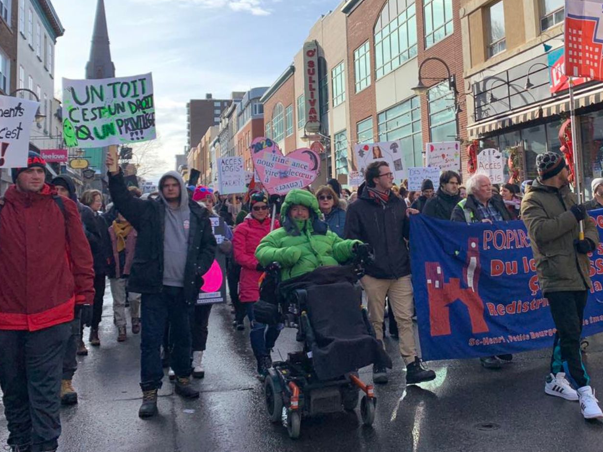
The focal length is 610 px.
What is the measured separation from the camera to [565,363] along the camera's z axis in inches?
190

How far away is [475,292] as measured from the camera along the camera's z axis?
6116 mm

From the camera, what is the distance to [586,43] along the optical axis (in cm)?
733

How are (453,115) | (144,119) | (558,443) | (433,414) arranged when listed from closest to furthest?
(558,443) → (433,414) → (144,119) → (453,115)

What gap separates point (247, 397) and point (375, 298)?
1.46 meters

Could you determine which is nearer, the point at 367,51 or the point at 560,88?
the point at 560,88

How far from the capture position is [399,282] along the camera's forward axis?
5.73 m

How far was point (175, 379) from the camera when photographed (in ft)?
19.4

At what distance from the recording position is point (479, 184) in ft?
20.4

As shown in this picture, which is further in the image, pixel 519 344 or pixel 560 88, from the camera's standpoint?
pixel 560 88

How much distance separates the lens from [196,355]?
627 centimetres

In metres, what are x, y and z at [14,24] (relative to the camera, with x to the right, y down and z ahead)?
(-13.03, -9.23, 28.79)

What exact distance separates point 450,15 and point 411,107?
4.55 meters

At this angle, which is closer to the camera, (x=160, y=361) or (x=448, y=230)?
(x=160, y=361)

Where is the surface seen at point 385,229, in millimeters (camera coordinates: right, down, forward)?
(786, 34, 5683)

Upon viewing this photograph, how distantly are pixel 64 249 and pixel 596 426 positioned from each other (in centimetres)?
380

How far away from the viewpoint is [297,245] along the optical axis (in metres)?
4.97

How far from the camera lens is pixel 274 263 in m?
4.73

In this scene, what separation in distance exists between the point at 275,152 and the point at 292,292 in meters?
6.84

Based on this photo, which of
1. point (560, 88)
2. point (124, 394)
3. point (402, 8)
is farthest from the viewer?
point (402, 8)

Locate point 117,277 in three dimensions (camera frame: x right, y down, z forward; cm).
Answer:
(-231, 65, 794)

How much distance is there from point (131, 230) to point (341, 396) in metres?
4.43

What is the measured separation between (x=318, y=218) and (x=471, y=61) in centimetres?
1679
